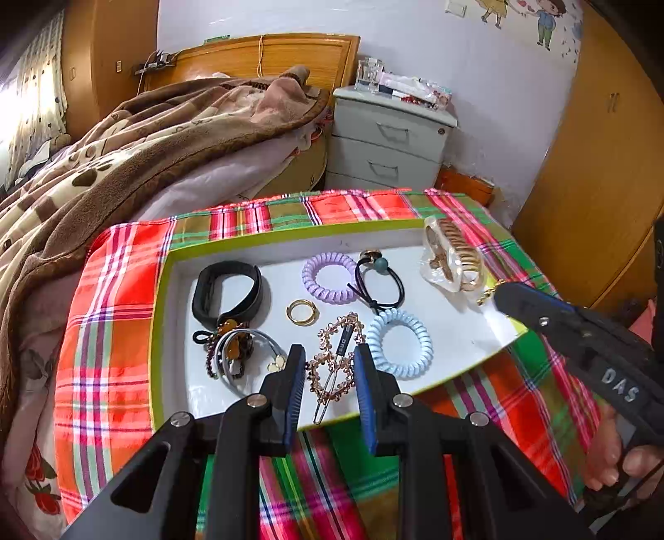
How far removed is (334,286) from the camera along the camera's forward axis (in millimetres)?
213

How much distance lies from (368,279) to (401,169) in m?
0.698

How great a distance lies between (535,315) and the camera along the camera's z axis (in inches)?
4.07

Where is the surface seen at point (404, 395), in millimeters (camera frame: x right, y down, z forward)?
(26, 37, 79)

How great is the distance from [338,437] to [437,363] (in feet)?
0.305

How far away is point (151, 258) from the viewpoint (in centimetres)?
20.2

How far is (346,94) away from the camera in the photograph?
2.061 ft

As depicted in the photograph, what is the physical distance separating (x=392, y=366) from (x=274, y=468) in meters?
0.104

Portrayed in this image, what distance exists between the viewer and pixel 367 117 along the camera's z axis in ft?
2.206

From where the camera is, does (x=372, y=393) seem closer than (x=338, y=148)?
Yes

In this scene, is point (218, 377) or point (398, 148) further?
point (398, 148)

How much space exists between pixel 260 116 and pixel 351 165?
357mm

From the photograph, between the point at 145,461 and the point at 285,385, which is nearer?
the point at 145,461

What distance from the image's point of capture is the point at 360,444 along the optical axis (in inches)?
5.39

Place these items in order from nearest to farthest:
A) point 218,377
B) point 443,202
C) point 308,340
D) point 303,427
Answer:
point 303,427 < point 218,377 < point 308,340 < point 443,202

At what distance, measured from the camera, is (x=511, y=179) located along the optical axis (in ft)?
3.236

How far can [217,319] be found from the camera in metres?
0.158

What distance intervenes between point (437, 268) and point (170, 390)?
241 mm

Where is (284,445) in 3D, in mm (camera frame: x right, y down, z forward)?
(-13, 47, 64)

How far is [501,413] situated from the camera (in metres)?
0.152

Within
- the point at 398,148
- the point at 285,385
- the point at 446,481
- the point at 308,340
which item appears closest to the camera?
the point at 446,481

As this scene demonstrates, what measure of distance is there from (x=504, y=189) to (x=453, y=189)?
1.320 feet

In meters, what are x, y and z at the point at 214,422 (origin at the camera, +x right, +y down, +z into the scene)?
(-0.038, 0.045, 0.070)
